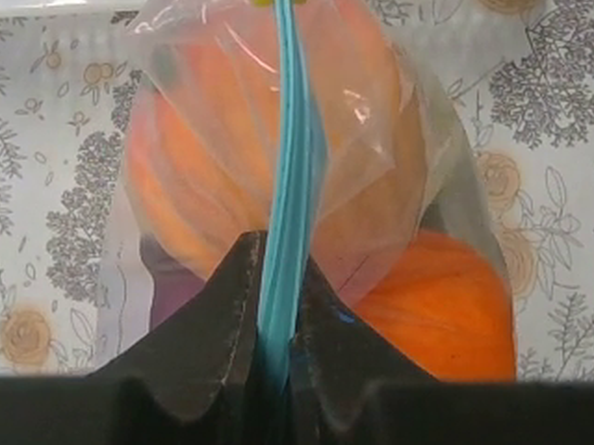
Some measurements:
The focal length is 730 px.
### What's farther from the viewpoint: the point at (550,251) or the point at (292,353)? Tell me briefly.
the point at (550,251)

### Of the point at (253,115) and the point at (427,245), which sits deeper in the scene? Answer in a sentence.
The farther one is the point at (427,245).

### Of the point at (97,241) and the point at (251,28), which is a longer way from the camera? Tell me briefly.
Farther: the point at (97,241)

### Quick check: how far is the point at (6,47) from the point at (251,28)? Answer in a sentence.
The distance is about 29.1 cm.

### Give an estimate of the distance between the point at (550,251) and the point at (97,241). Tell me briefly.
About 22.6 cm apart.

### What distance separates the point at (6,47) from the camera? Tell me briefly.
38.8 cm or so.

